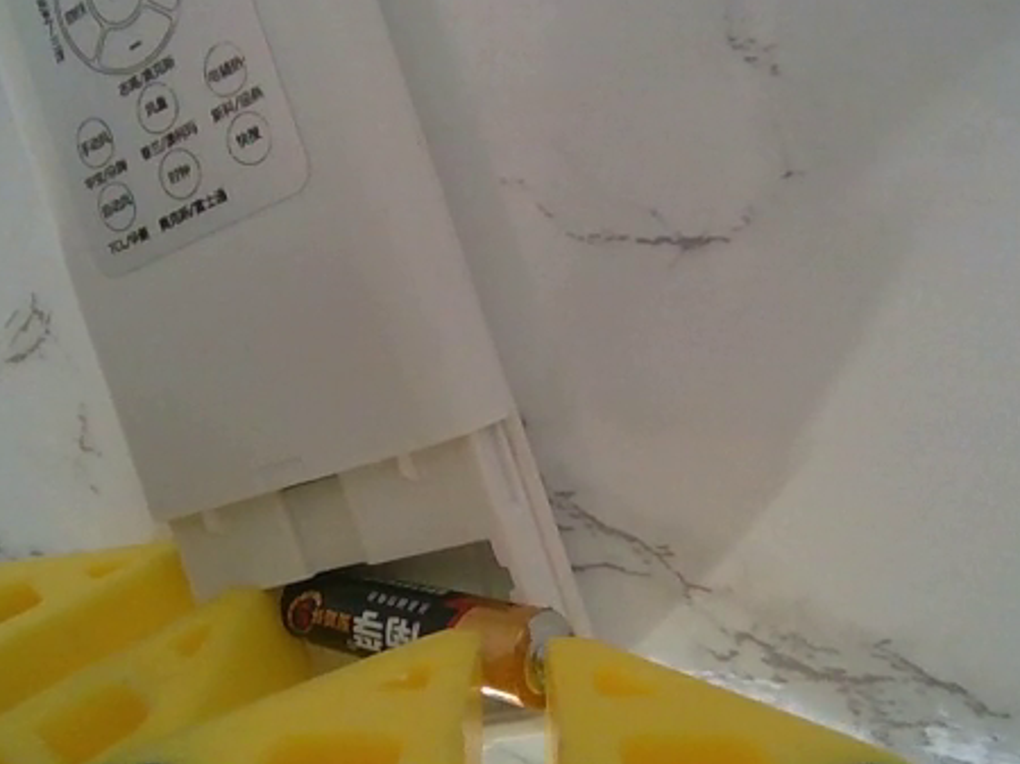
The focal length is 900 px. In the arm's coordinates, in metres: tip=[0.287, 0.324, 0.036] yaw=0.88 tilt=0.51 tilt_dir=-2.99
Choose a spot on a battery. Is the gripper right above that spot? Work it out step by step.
Battery: pixel (343, 610)
Going straight down, the gripper lands at: (533, 654)
Offset right in the picture ≈ -0.026 m
Offset up in the picture ≈ -0.001 m
Picture right, in the arm's axes = (cos(yaw), sin(yaw)) = (cos(0.88), sin(0.88)) = (0.637, 0.771)
Picture up, in the arm's axes = (-sin(yaw), cos(yaw)) = (-0.771, 0.637)
Move = offset right * picture right + offset up * picture up = -0.026 * (0.637, 0.771) + (-0.001) * (-0.771, 0.637) = (-0.016, -0.021) m
New position = tip + move = (0.287, 0.324) + (-0.016, -0.021) = (0.271, 0.303) m
Distance to move = sqrt((-0.016)^2 + (-0.021)^2) = 0.026 m
Lined up (within 0.02 m)? 0.026 >= 0.02, so no
